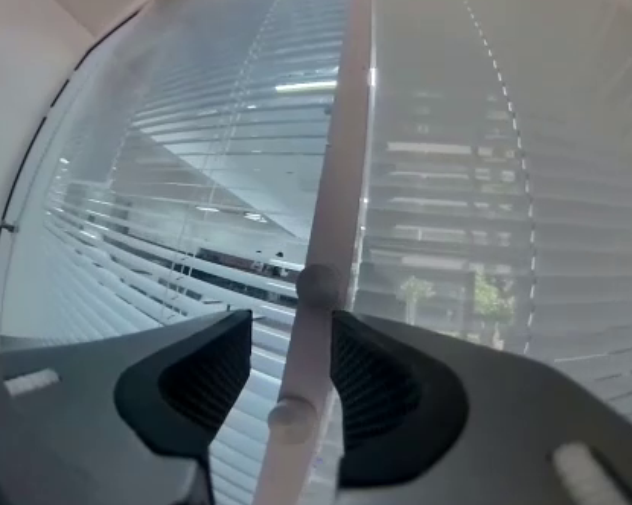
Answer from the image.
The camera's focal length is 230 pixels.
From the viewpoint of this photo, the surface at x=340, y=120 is 17.9 cm away.
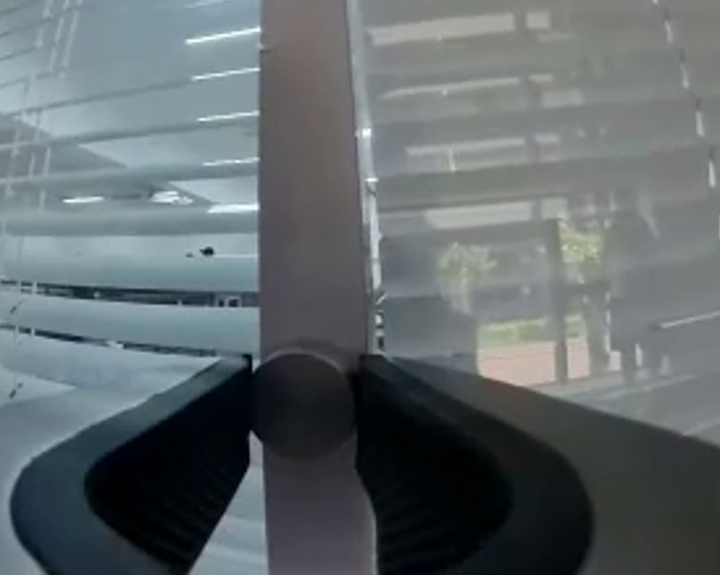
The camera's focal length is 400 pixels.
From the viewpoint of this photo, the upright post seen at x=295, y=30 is 11.0 cm away.
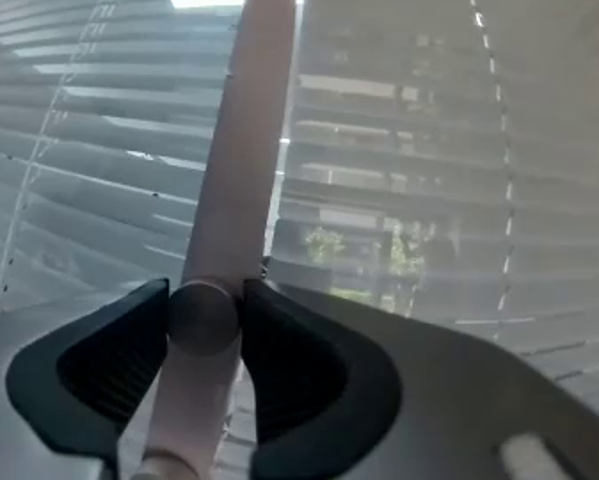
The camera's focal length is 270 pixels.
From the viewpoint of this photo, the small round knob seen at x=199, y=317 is 11.1 cm away.
